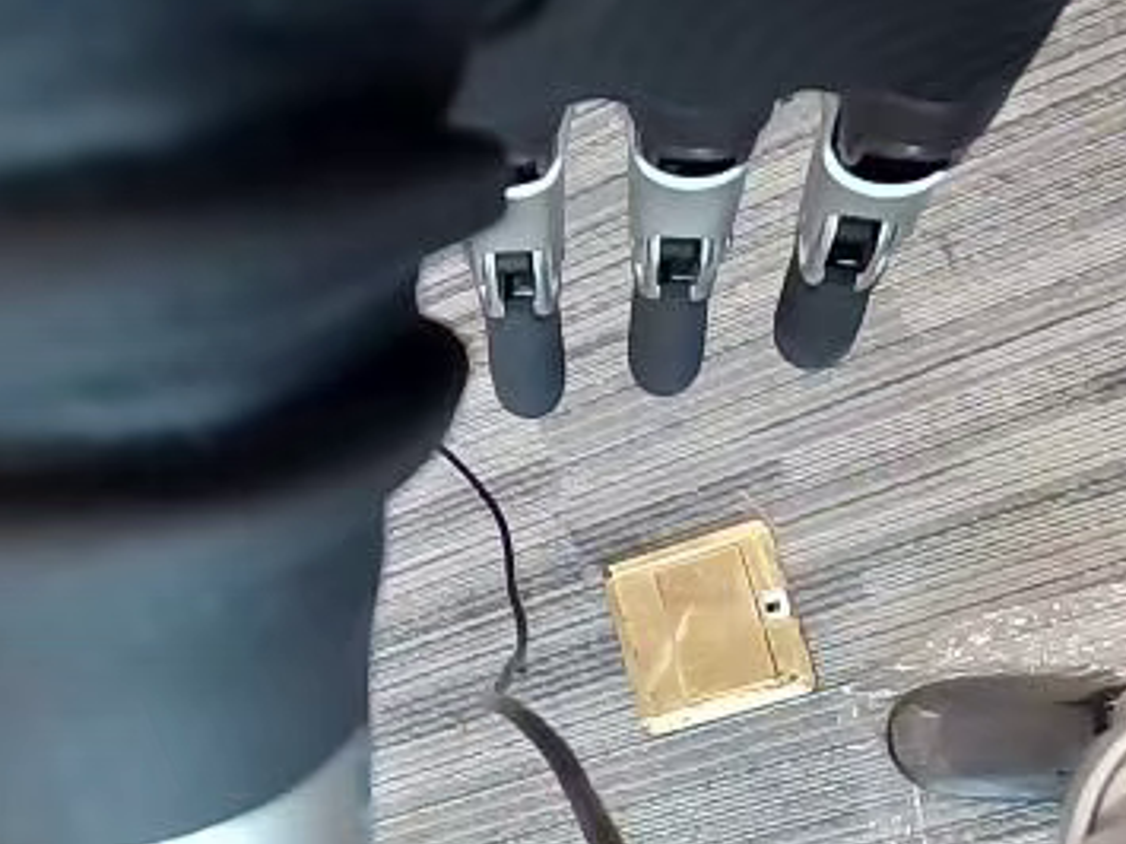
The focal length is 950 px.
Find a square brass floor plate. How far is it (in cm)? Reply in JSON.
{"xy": [715, 645], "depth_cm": 57.7}
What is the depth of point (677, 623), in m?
0.582
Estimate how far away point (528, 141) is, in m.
0.095
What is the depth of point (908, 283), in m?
0.591
